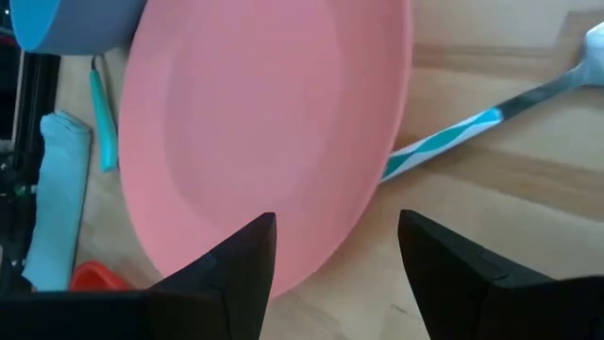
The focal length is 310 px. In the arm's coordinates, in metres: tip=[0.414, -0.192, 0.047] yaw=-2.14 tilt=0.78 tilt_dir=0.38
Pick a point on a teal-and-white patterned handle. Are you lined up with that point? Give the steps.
Teal-and-white patterned handle: at (435, 144)
Spot straight below the gripper: (365, 218)
Error right in the image: about 0.023 m
Error up in the image: about 0.030 m
Image right, in the arm's axes = (cos(yaw), sin(yaw)) = (cos(-2.14), sin(-2.14)) = (-0.539, -0.842)
Image up, in the arm's axes = (-sin(yaw), cos(yaw)) = (0.842, -0.539)
Move = error right * image right + error up * image up = 0.023 * (-0.539, -0.842) + 0.030 * (0.842, -0.539) = (0.013, -0.036) m
Goal = tip + move = (0.414, -0.192) + (0.013, -0.036) = (0.427, -0.228) m
Distance to move = sqrt(0.013^2 + (-0.036)^2) = 0.038 m
Lined up (within 0.02 m)? 0.038 >= 0.02, so no
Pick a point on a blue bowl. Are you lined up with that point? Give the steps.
Blue bowl: at (59, 26)
Spot straight below the gripper: (365, 218)
Error right in the image: about -0.233 m
Error up in the image: about 0.136 m
Image right, in the arm's axes = (cos(yaw), sin(yaw)) = (cos(-2.14), sin(-2.14)) = (-0.539, -0.842)
Image up, in the arm's axes = (-sin(yaw), cos(yaw)) = (0.842, -0.539)
Move = error right * image right + error up * image up = -0.233 * (-0.539, -0.842) + 0.136 * (0.842, -0.539) = (0.240, 0.123) m
Goal = tip + move = (0.414, -0.192) + (0.240, 0.123) = (0.654, -0.069) m
Distance to move = sqrt(0.240^2 + 0.123^2) = 0.270 m
Lined up (within 0.02 m)? 0.270 >= 0.02, so no
